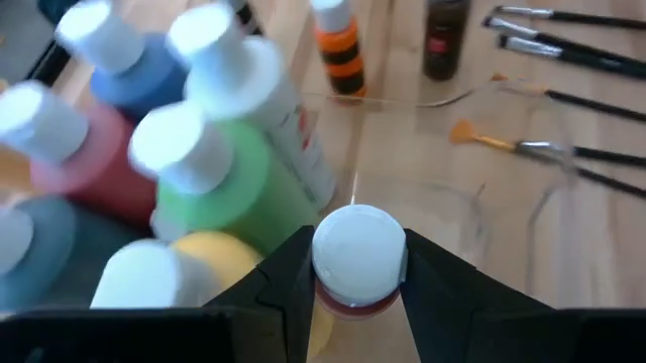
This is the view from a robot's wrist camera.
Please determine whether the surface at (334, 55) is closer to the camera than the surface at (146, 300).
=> No
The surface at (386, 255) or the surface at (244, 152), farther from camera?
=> The surface at (244, 152)
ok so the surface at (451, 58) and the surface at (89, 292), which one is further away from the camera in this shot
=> The surface at (451, 58)
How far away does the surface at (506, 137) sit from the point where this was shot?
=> 10.2 in
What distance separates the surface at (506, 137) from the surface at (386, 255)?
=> 8.7 in
